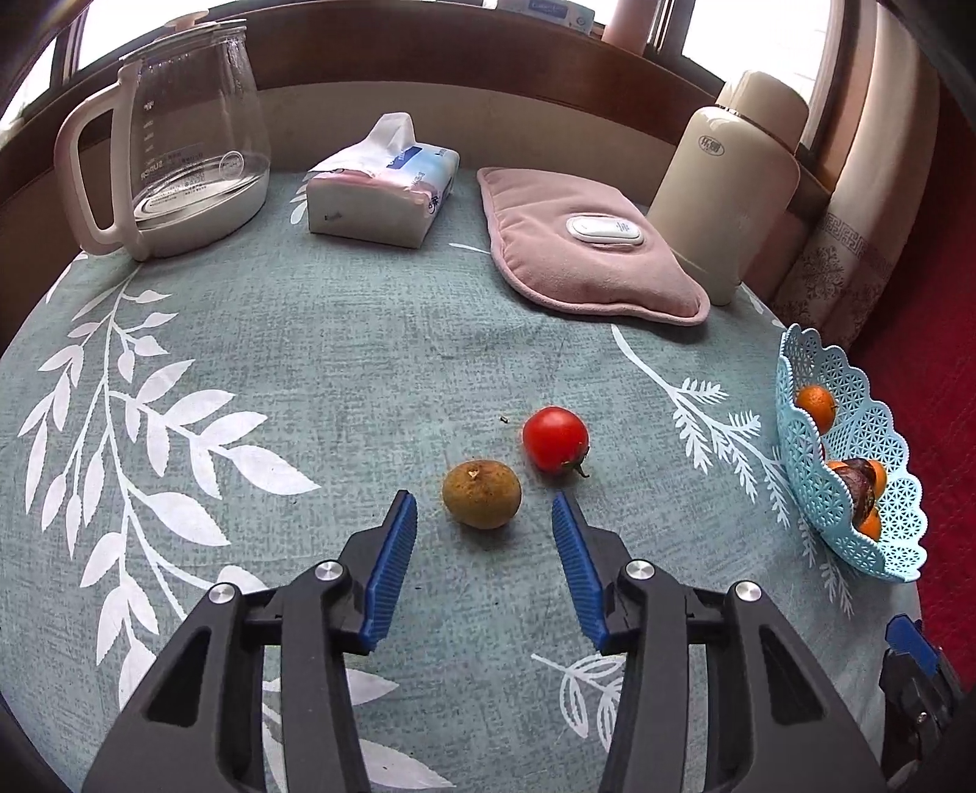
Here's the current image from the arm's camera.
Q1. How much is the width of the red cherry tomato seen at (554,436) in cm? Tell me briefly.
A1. Roughly 2.7 cm.

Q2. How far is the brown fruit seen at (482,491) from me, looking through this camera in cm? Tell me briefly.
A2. 12.4 cm.

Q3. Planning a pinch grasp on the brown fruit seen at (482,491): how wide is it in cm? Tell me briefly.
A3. The brown fruit seen at (482,491): about 2.8 cm.

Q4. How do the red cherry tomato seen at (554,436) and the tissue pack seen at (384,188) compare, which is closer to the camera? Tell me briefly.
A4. The red cherry tomato, it seems.

